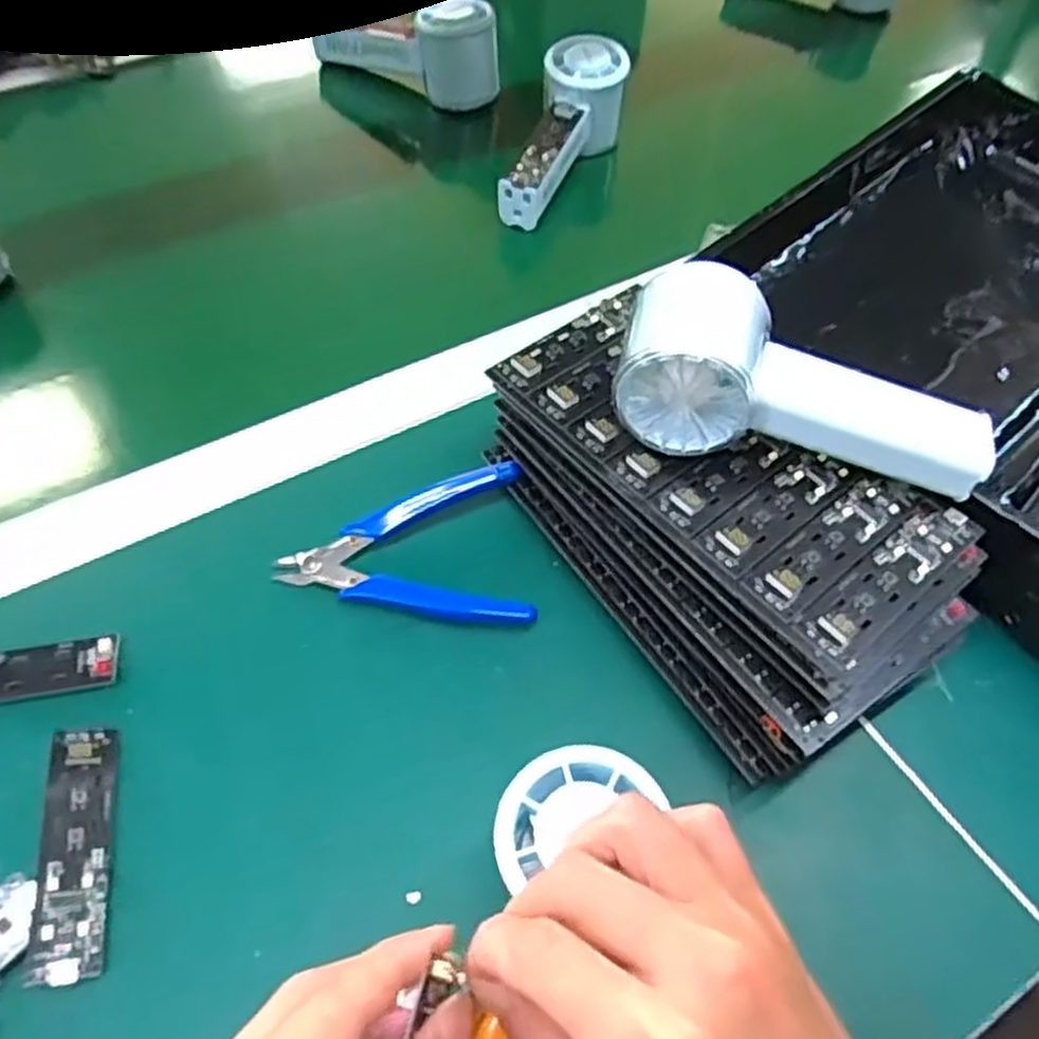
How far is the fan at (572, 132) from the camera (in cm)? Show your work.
Edges: (603, 35), (531, 232)
Actual size ≈ 14.5 cm
Size in the image = sqrt((603 - 531)^2 + (232 - 35)^2) = 210 px
Focal length ≈ 840 px
Depth = focal length * actual size / size in the image = 840 * 14.5 / 210 = 58.0 cm
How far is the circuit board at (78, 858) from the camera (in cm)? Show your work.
Edges: (93, 729), (62, 987)
Actual size ≈ 9.6 cm
Size in the image = sqrt((93 - 62)^2 + (987 - 729)^2) = 260 px
Depth = focal length * actual size / size in the image = 840 * 9.6 / 260 = 31.0 cm
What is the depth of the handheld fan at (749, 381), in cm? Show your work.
Edges: (615, 371), (993, 429)
Actual size ≈ 15.2 cm
Size in the image = sqrt((993 - 615)^2 + (429 - 371)^2) = 382 px
Depth = focal length * actual size / size in the image = 840 * 15.2 / 382 = 33.4 cm
